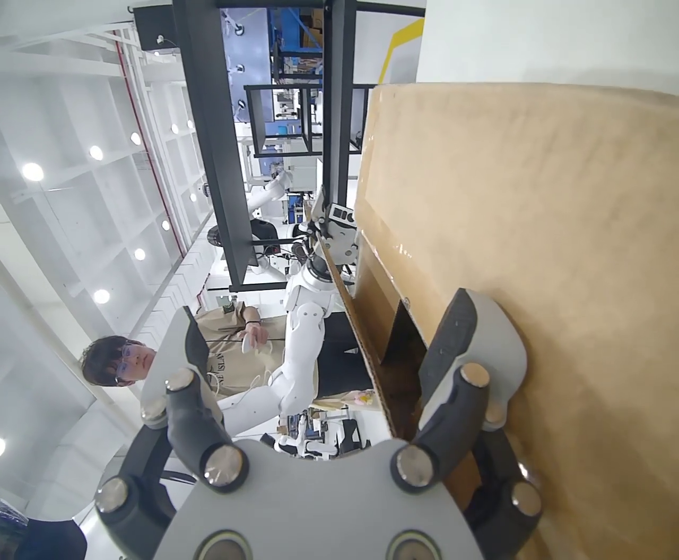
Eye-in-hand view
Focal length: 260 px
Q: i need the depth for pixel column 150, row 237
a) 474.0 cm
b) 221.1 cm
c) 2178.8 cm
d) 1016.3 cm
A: a) 474.0 cm
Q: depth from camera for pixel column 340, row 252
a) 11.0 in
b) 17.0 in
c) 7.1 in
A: b) 17.0 in
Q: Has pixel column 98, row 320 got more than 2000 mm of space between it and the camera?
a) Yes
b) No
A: a) Yes
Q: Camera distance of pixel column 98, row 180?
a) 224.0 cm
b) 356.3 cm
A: b) 356.3 cm
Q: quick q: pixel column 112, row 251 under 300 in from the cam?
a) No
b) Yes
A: b) Yes
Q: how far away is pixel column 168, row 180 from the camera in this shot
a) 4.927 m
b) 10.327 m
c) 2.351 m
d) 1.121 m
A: a) 4.927 m
